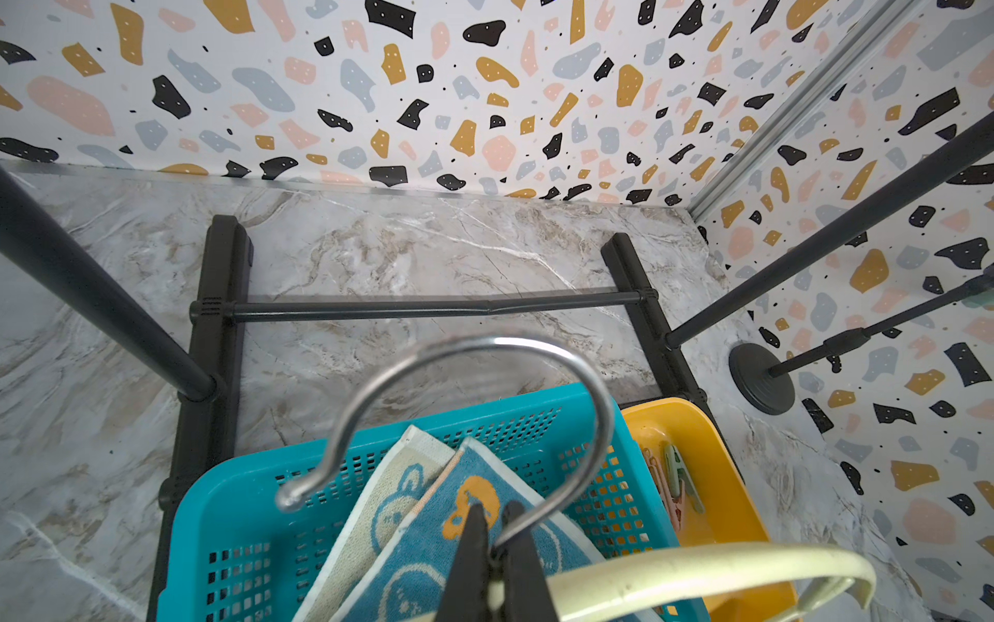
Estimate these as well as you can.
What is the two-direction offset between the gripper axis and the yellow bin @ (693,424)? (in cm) right 24.9, down 20.9
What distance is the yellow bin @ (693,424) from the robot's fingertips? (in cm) 42.1
